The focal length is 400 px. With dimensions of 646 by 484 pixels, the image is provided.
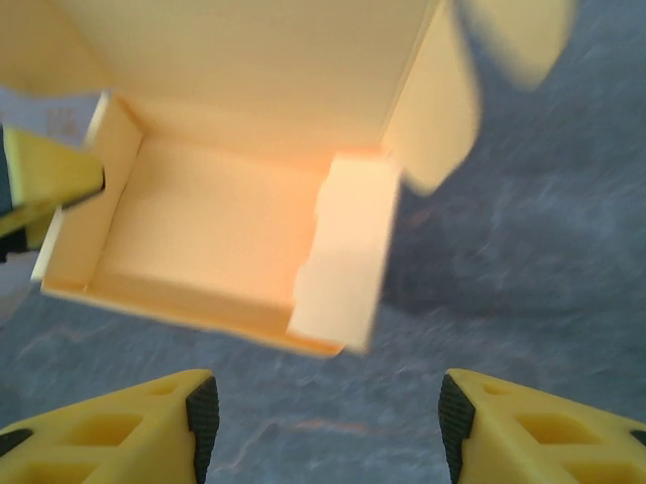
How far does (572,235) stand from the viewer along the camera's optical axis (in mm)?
262

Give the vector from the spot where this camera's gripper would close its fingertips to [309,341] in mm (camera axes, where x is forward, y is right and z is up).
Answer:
(93, -9, -13)

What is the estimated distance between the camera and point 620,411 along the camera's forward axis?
20.4 cm

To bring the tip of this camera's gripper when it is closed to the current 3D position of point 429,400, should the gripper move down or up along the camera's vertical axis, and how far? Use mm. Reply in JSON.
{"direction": "down", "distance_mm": 68}

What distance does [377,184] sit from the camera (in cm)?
19.9

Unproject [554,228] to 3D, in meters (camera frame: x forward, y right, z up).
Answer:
(0.270, 0.157, 0.007)

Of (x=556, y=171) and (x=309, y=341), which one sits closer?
(x=309, y=341)

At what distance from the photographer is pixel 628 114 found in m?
0.289

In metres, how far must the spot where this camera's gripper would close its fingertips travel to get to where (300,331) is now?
0.093

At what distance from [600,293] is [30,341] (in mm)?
626

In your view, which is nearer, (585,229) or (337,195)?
(337,195)

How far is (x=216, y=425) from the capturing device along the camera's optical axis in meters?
0.094

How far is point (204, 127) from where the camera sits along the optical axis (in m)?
0.215

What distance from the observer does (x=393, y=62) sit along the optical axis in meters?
0.146

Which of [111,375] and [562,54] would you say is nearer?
[562,54]

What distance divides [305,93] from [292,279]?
0.095 metres

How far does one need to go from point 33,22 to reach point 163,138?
8.4 centimetres

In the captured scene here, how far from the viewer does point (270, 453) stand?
11.05 inches

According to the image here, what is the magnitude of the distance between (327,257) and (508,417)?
132mm

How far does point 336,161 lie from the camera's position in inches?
8.21

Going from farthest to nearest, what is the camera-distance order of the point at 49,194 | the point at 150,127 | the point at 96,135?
the point at 150,127, the point at 96,135, the point at 49,194

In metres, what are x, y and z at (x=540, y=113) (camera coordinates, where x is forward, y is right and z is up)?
(0.326, 0.178, 0.105)

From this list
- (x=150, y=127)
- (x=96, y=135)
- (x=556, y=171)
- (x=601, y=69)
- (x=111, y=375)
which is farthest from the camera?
(x=111, y=375)

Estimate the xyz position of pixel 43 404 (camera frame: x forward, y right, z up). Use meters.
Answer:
(0.429, -0.311, -0.183)

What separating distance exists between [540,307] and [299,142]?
0.181 meters

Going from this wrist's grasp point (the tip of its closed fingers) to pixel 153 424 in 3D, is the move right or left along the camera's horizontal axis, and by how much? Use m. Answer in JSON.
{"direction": "left", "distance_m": 0.029}

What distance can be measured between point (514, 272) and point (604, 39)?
23.3 cm
